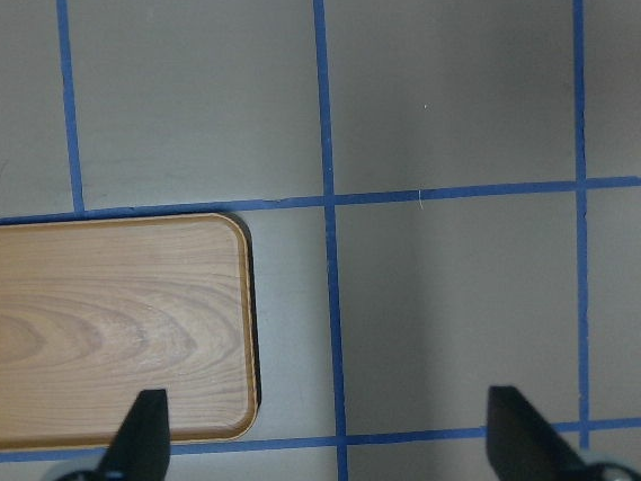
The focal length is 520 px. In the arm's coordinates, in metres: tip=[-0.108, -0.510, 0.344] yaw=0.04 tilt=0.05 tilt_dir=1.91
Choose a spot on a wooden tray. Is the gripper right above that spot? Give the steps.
Wooden tray: pixel (63, 318)
Going straight down, the gripper lands at: (302, 250)
Error right in the picture ≈ -0.235 m
Error up in the picture ≈ -0.064 m
Picture right, in the arm's axes = (cos(yaw), sin(yaw)) = (cos(0.04), sin(0.04)) = (0.999, 0.040)
Picture up, in the arm's axes = (-sin(yaw), cos(yaw)) = (-0.040, 0.999)
Move = error right × picture right + error up × picture up = -0.235 × (0.999, 0.040) + (-0.064) × (-0.040, 0.999) = (-0.232, -0.073) m
Target = tip + move = (-0.108, -0.510) + (-0.232, -0.073) = (-0.340, -0.583) m
Length of the move = √((-0.232)² + (-0.073)²) = 0.243 m
Lined up (within 0.02 m)? 0.243 ≥ 0.02, so no
